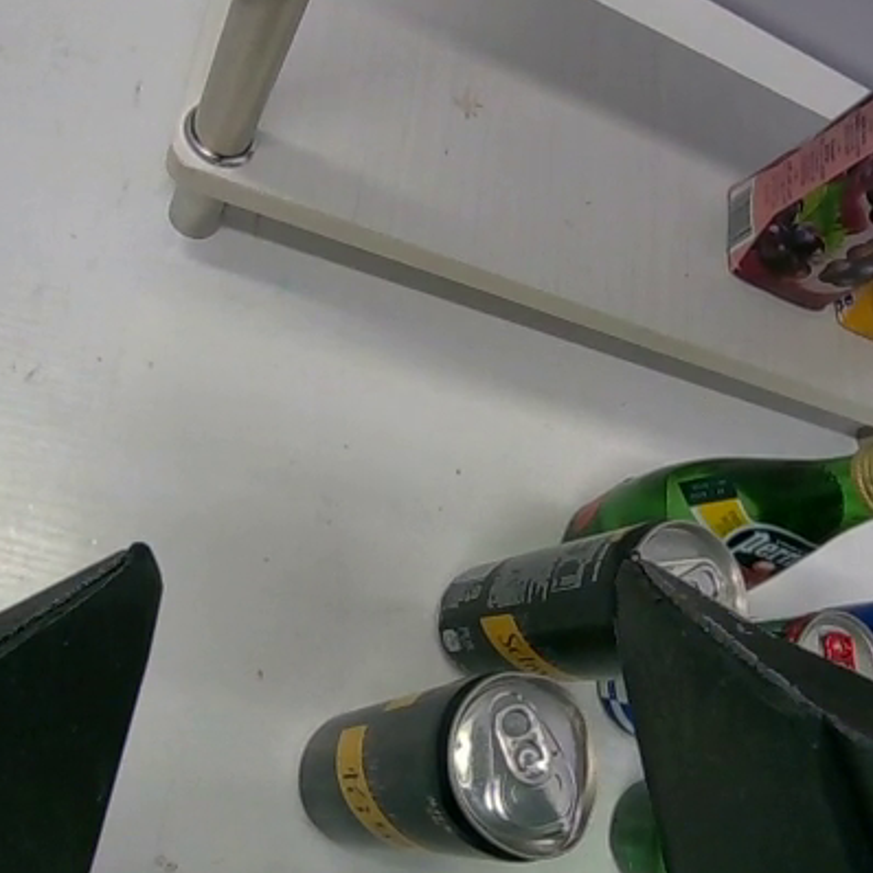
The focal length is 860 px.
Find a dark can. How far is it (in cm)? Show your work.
Position in the image: (472, 768)
Edges: (446, 685), (446, 852)
Size in pixels = 852 - 685 = 167 px
True size ≈ 5.1 cm
Depth = focal length · true size / size in pixels = 860 · 5.1 / 167 = 26.3 cm
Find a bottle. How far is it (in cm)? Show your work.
Position in the image: (775, 509)
Edges: (743, 459), (760, 581)
Size in pixels = √((760 - 743)² + (581 - 459)²) = 123 px
True size ≈ 5.3 cm
Depth = focal length · true size / size in pixels = 860 · 5.3 / 123 = 37.1 cm
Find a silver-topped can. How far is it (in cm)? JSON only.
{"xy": [839, 637], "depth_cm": 34.4}
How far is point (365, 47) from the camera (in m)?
0.407
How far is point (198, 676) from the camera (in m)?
0.367
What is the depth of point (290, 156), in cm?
37.4
